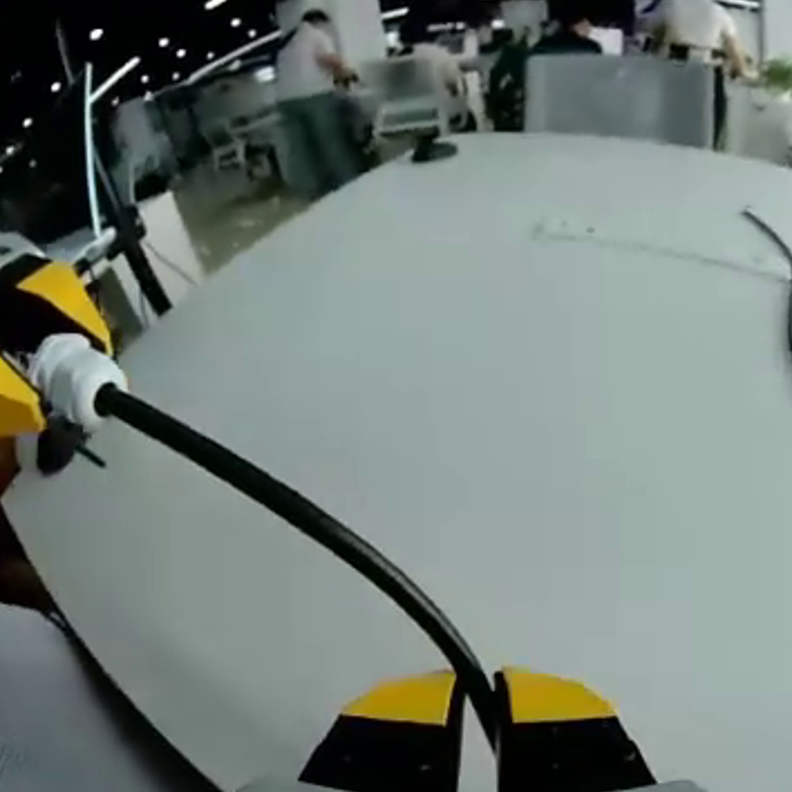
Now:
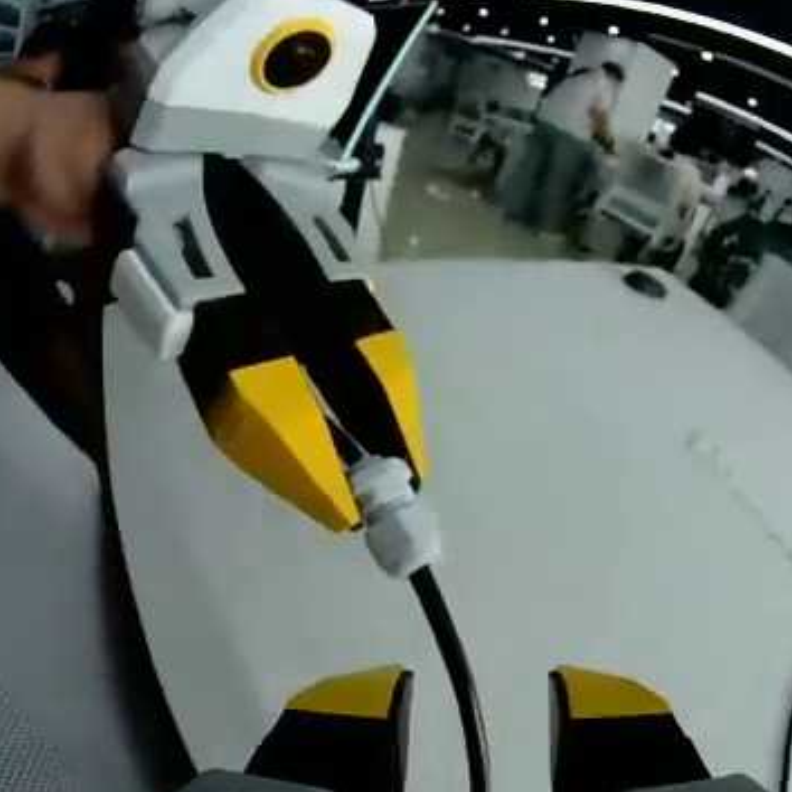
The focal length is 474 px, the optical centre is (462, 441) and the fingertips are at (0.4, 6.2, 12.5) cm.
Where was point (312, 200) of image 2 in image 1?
out of view
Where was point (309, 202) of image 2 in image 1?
out of view
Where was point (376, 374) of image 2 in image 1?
[38, 294]
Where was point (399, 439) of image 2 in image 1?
[68, 323]
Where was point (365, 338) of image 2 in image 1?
[25, 279]
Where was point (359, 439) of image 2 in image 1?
[26, 348]
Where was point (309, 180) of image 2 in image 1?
out of view
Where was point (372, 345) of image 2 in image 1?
[33, 280]
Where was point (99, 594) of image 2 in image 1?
[99, 710]
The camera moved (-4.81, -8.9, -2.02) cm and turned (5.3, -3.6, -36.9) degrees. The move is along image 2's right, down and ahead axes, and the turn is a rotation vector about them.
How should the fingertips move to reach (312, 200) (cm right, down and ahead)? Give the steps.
Same point in image 1: out of view, so can't triangulate
Depth by eye ≈ 15.2 cm
Right of the camera ≈ -5.5 cm
Down from the camera ≈ -8.9 cm
Offset = (right, down, depth) - fingertips = (-5.5, -8.9, 15.2) - (0.4, 6.2, 12.5) = (-5.9, -15.1, 2.7) cm
If I closed now, would that point be between the fingertips? no
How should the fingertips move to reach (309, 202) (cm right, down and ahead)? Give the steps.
Same point in image 1: out of view, so can't triangulate
Depth by eye ≈ 15.0 cm
Right of the camera ≈ -5.5 cm
Down from the camera ≈ -8.7 cm
Offset = (right, down, depth) - fingertips = (-5.5, -8.7, 15.0) - (0.4, 6.2, 12.5) = (-5.9, -14.9, 2.5) cm
If I closed now, would that point be between the fingertips? no
